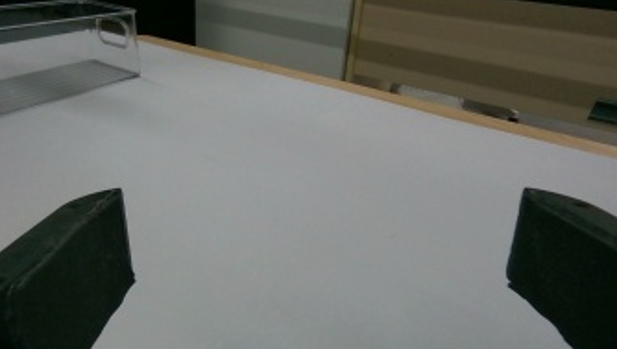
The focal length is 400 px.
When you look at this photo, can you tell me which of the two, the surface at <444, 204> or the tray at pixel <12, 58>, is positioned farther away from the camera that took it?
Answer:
The tray at pixel <12, 58>.
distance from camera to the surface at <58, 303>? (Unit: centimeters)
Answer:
6.1 centimeters.
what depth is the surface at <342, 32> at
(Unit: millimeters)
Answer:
1511 millimeters.
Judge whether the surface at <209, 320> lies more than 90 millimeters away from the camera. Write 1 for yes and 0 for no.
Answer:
1
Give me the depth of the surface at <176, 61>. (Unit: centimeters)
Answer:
52.8 centimeters.
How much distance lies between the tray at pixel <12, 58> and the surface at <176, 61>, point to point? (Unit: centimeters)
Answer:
21.2 centimeters.
